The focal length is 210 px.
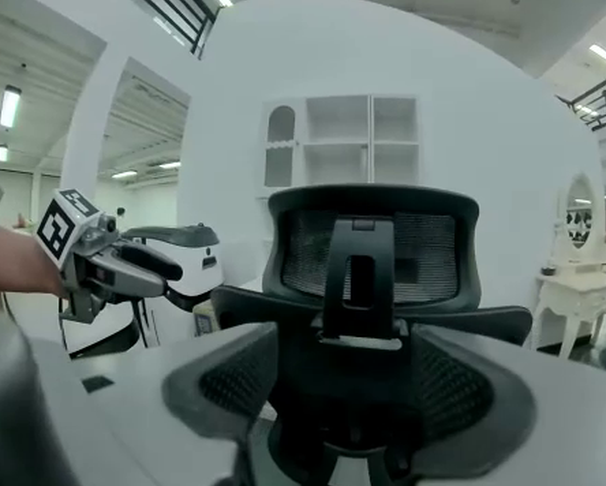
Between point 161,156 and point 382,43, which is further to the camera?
point 161,156

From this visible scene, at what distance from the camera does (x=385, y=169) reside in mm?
1214

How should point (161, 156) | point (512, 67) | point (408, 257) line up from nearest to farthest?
point (408, 257) < point (512, 67) < point (161, 156)

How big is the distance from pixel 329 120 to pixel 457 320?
1422 mm

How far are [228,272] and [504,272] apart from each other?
6.804 ft

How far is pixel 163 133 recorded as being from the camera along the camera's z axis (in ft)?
10.04

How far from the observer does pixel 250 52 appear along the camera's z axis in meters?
1.46

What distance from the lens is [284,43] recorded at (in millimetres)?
1323

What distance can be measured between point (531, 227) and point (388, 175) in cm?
119.8

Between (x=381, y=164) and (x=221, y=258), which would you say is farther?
(x=221, y=258)

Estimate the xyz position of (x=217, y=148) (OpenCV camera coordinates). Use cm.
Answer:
(-74.2, -77.6, 161.8)

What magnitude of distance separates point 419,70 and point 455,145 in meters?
0.62

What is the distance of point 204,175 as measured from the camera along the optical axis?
5.540 ft

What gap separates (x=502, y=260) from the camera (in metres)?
1.04

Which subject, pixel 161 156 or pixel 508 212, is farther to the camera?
pixel 161 156

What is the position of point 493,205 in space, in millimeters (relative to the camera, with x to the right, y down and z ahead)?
(1283, -239, 1014)

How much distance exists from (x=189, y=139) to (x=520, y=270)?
3044mm

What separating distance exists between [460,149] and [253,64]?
183.2 centimetres

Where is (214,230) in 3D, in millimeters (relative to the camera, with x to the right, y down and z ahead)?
(-714, -97, 1653)

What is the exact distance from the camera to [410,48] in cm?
100.4

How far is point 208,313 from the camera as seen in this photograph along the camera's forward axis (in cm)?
101.5

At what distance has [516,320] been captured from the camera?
0.17 meters

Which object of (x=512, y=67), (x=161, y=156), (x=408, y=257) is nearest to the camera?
(x=408, y=257)
